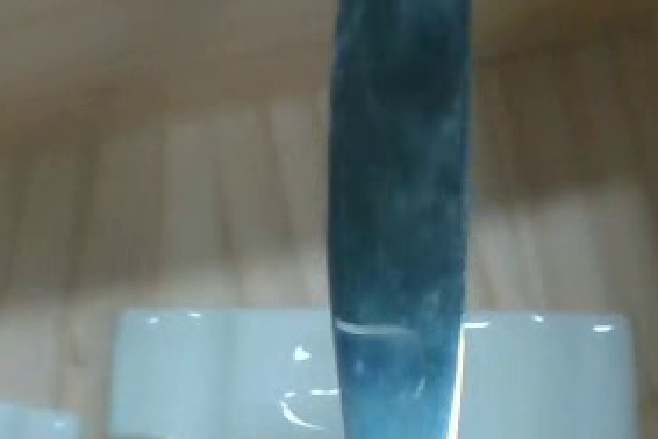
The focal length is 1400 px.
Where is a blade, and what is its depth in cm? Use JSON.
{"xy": [403, 54], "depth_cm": 17.6}
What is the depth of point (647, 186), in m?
0.312
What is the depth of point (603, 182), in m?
0.314
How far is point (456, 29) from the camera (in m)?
0.175
